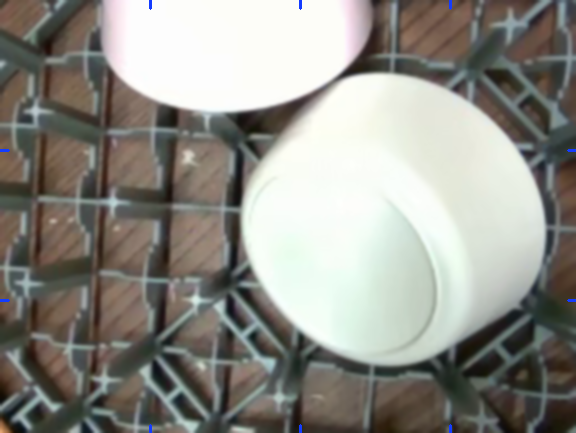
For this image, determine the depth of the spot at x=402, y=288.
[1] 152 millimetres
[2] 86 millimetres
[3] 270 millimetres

3

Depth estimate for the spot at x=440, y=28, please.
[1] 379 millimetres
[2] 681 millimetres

1

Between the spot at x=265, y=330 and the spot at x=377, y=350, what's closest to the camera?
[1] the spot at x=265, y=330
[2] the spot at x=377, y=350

2

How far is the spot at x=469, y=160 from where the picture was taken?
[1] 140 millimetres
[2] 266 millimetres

2

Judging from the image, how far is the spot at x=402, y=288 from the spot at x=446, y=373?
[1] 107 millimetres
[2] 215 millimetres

1

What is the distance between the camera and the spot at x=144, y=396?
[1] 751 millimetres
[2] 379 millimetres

2

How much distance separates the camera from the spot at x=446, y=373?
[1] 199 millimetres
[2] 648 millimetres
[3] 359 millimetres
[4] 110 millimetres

3

